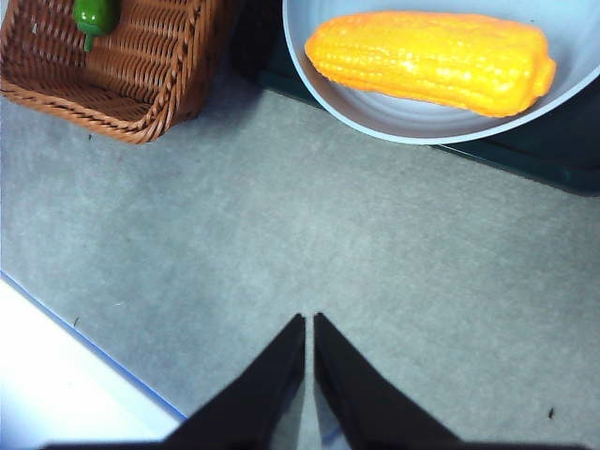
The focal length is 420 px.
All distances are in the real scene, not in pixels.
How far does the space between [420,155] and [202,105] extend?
6.50 inches

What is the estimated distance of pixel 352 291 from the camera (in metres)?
0.265

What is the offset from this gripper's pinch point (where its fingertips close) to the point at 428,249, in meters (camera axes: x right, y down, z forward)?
(0.070, -0.014, 0.126)

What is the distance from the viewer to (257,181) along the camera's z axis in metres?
0.300

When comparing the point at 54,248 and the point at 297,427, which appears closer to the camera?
the point at 297,427

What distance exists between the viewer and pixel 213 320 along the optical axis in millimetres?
304

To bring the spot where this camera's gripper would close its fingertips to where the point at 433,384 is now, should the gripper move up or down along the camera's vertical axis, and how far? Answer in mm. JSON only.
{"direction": "down", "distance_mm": 62}

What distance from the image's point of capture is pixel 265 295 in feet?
0.947

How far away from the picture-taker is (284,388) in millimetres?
80

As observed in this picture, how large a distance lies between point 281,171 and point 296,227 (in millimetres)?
41

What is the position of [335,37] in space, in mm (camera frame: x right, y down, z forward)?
(16, -105, 239)

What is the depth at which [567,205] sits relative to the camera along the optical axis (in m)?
0.223

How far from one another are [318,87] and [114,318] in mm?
241

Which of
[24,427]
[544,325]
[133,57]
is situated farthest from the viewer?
[24,427]

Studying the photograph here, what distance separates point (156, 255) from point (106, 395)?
119mm

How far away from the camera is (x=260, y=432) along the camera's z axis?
6.7 centimetres

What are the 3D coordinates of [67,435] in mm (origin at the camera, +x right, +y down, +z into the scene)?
(-198, 175, 349)

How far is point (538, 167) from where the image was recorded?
0.739 ft

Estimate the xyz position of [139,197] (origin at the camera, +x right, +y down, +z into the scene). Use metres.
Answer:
(-0.136, -0.021, 0.344)

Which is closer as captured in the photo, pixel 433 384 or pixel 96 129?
pixel 433 384

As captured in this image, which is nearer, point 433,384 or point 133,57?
point 433,384

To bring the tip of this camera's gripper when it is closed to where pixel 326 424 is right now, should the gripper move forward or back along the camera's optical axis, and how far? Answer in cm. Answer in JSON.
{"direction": "back", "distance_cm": 2.8}

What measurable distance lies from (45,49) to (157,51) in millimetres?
96

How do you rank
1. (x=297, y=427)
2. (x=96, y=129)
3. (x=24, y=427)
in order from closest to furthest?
(x=297, y=427) < (x=96, y=129) < (x=24, y=427)

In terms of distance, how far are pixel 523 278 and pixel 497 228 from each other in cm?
3.0

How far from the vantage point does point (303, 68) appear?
0.261 m

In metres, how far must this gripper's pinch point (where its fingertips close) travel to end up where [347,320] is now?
0.146
